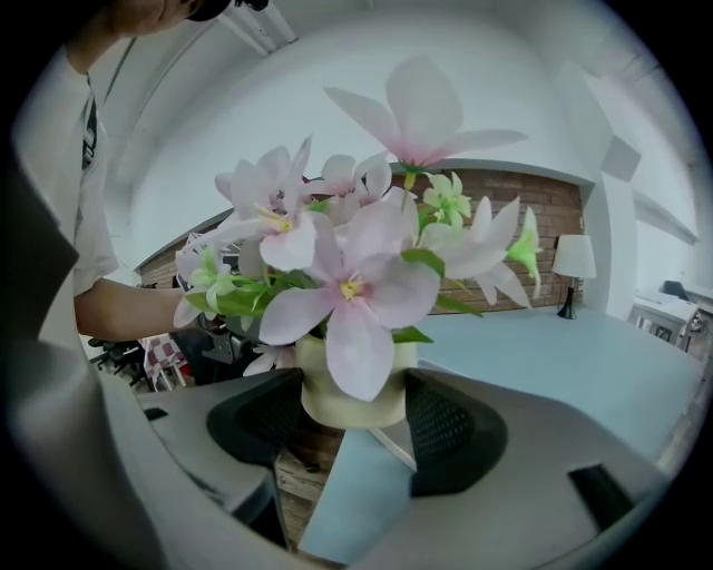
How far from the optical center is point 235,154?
27.29 inches

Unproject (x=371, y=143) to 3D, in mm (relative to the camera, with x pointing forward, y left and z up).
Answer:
(548, -62, 556)

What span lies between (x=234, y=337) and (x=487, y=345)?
0.64 meters

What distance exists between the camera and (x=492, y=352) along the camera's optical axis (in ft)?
1.31

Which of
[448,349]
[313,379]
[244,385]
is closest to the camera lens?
[244,385]

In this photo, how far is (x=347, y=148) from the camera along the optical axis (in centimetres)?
57.3

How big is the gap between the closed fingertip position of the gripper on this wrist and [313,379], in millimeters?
27

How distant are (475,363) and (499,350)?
0.12 metres

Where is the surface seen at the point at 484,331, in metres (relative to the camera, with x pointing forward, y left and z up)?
(0.527, -0.479, -0.178)

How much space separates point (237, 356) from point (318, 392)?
0.16 metres

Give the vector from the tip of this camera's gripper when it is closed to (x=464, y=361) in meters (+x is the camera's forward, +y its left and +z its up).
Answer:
(0.294, -0.311, -0.166)

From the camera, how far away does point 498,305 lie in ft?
2.15

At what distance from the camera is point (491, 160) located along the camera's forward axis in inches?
17.95

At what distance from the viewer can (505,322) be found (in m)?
0.55

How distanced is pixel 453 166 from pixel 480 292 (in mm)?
563

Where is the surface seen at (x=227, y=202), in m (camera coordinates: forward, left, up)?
(0.759, 0.724, 0.462)

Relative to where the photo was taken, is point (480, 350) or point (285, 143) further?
point (285, 143)

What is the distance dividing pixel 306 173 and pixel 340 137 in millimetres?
208

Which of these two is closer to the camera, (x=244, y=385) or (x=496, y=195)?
(x=244, y=385)

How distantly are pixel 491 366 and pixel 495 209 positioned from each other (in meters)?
0.66

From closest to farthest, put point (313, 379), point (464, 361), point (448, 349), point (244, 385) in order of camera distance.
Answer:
point (244, 385), point (313, 379), point (464, 361), point (448, 349)

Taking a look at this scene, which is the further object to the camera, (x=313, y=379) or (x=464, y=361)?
(x=464, y=361)

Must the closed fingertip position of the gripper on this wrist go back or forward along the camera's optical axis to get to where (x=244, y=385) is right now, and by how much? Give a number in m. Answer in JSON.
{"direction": "back", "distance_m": 0.053}

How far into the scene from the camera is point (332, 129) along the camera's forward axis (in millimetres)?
566

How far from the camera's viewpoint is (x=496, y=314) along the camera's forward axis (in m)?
0.63

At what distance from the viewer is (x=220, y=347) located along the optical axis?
17.0cm

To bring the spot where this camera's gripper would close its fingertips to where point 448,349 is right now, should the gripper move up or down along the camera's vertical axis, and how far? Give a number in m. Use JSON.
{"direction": "down", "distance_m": 0.155}
